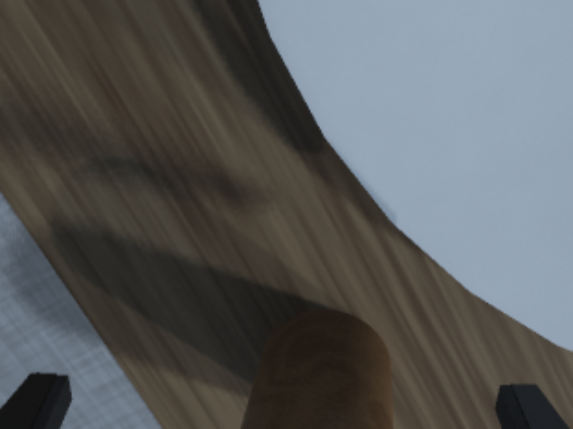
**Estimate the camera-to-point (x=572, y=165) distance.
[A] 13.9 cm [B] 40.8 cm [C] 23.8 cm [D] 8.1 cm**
A

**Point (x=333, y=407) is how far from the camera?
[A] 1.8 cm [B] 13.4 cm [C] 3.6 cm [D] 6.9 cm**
B

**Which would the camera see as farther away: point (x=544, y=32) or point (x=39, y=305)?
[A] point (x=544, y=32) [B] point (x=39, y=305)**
B

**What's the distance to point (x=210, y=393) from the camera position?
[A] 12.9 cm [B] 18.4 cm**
B

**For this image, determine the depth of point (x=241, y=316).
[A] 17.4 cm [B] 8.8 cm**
A

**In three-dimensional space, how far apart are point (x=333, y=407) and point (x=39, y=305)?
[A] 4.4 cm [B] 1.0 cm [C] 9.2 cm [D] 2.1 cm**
C

